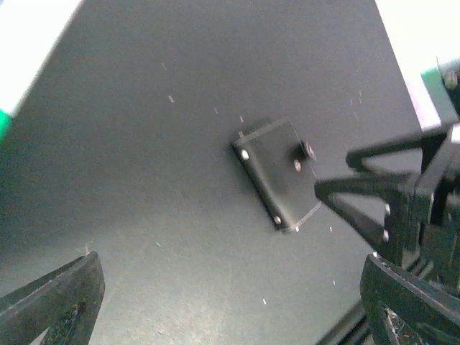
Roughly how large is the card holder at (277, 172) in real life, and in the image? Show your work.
Real size ≈ 10.5 cm
Opposite edges: (260, 128), (309, 216)
Apparent size = sqrt((309 - 260)^2 + (216 - 128)^2) = 101 px
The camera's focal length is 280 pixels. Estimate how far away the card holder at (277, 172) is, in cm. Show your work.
Distance = focal length * real size / apparent size = 280 * 10.5 / 101 = 29.1 cm
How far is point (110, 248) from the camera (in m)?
0.19
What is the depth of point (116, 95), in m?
0.22
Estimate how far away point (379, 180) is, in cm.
17.4
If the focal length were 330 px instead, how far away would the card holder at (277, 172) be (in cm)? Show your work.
Distance = focal length * real size / apparent size = 330 * 10.5 / 101 = 34.3 cm
